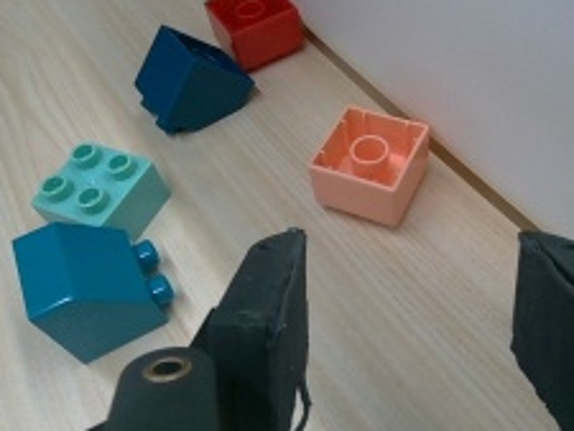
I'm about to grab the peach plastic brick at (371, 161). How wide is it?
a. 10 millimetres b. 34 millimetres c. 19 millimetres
b
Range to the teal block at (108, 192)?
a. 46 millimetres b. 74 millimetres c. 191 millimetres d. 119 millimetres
c
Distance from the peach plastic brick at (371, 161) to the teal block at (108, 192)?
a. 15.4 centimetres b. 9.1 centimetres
b
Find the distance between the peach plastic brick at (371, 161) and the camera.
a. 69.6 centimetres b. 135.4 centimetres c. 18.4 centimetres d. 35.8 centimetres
c
